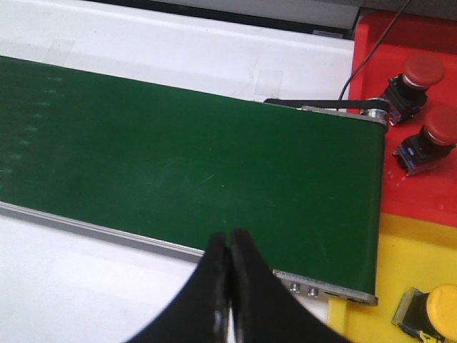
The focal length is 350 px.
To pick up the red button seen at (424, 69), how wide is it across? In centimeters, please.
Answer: 3.6cm
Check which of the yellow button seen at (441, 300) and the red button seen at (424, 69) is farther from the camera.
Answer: the red button
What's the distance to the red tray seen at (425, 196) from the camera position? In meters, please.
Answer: 0.356m
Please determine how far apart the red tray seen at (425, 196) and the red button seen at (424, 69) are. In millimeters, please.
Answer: 124mm
